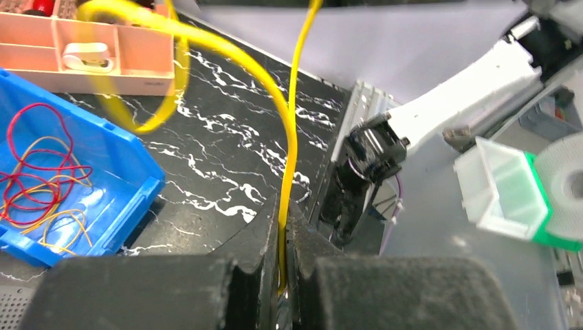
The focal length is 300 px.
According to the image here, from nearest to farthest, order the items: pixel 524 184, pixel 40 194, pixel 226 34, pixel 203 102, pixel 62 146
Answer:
pixel 40 194
pixel 62 146
pixel 203 102
pixel 524 184
pixel 226 34

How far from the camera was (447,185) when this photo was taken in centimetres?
62.1

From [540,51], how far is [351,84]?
1.260 ft

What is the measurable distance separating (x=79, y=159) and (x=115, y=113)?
100 mm

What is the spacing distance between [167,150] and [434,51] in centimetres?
55.2

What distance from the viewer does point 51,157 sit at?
40.9cm

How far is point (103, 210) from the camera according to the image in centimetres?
39.4

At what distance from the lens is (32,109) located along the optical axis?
36.4 cm

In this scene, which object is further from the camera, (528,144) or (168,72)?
(528,144)

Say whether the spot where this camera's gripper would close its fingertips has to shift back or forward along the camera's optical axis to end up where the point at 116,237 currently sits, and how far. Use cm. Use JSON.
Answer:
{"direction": "forward", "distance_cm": 19.3}

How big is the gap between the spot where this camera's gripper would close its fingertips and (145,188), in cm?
28.4

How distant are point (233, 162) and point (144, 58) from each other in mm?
245

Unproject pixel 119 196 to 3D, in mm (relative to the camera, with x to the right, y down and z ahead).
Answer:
(-231, 40, 409)

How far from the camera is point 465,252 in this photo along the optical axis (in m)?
0.541

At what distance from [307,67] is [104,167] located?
494 mm

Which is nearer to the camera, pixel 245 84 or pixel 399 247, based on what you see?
pixel 399 247

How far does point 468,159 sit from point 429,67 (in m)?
0.213

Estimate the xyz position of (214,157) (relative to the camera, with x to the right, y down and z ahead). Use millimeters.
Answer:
(-119, -17, 491)

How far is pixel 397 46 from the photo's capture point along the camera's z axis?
2.030 feet

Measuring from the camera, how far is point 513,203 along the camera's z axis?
606 mm

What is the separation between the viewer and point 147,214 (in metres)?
0.412

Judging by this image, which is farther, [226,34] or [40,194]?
[226,34]

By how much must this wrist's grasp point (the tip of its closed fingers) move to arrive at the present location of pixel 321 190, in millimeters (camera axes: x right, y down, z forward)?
(64, 21, 370)

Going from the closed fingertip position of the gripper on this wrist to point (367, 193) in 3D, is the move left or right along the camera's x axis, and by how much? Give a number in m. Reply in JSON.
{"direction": "right", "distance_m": 0.135}

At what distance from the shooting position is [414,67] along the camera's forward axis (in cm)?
64.3

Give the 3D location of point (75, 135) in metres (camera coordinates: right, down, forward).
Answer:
(-0.268, -0.041, 0.374)

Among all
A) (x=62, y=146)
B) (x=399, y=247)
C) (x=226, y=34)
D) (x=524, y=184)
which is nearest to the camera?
(x=62, y=146)
